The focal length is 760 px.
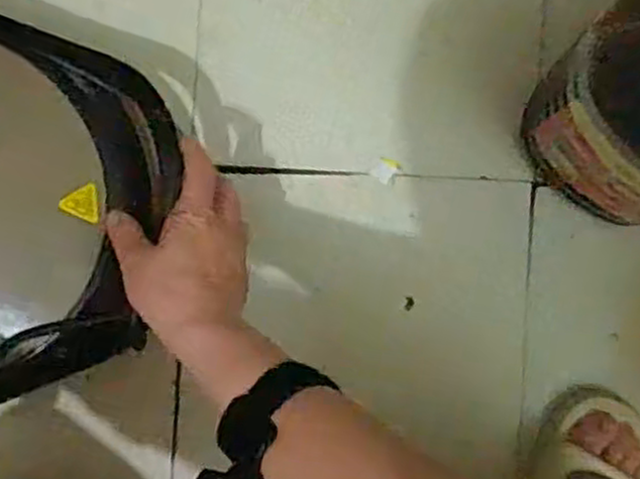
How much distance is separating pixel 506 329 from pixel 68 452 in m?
0.402

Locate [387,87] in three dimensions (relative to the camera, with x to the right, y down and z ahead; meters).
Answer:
(0.061, -0.138, 0.681)

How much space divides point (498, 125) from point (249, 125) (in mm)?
221

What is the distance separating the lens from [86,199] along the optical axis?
0.569 metres

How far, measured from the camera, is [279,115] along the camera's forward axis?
0.669m

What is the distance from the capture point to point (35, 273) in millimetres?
570

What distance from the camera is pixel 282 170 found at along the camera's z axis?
0.665 meters

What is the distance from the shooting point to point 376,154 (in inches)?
26.21

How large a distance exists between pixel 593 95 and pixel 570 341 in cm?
46.9

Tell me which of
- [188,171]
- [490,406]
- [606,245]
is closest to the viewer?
[188,171]

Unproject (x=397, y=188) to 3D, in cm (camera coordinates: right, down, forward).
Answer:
(6.9, -4.6, 66.4)

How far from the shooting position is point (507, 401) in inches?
25.44

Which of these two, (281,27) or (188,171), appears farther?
(281,27)

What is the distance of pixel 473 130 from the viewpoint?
67.6 cm

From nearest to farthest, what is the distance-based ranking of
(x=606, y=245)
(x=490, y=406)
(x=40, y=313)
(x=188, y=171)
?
(x=188, y=171)
(x=40, y=313)
(x=490, y=406)
(x=606, y=245)

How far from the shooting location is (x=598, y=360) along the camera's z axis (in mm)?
827

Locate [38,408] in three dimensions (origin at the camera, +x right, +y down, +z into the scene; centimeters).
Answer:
(-24.9, 15.1, 68.7)

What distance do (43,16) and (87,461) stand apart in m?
0.391

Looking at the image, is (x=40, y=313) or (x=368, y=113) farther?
(x=368, y=113)

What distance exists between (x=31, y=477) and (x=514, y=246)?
47.0 centimetres

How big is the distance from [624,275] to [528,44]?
30.1 centimetres

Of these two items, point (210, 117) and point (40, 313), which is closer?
point (40, 313)

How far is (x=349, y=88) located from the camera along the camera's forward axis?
2.227 ft
